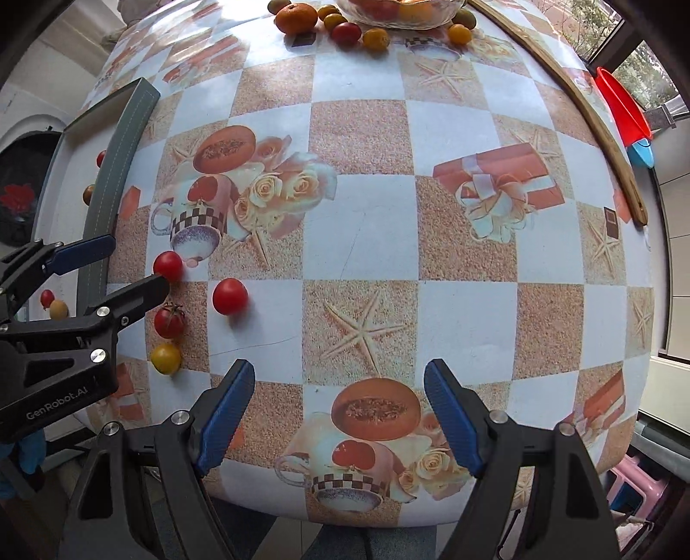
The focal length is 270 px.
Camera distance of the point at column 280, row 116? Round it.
6 inches
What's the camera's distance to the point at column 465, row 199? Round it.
6 inches
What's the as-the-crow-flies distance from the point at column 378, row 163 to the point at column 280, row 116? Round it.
3 inches
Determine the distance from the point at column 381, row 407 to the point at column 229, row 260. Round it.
5 inches
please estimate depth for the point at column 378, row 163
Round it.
6 inches
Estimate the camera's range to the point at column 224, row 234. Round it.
6 inches
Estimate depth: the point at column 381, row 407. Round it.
6 inches
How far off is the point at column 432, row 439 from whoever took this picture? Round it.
6 inches
